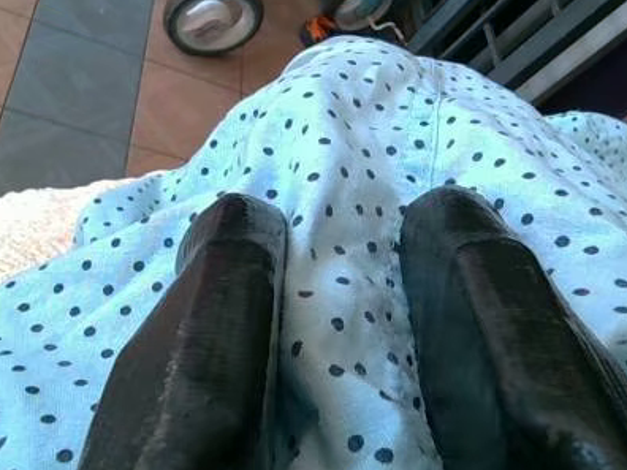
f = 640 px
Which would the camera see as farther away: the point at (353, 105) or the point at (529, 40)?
The point at (529, 40)
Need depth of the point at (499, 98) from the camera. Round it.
7 inches
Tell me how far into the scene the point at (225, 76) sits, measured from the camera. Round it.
45 inches
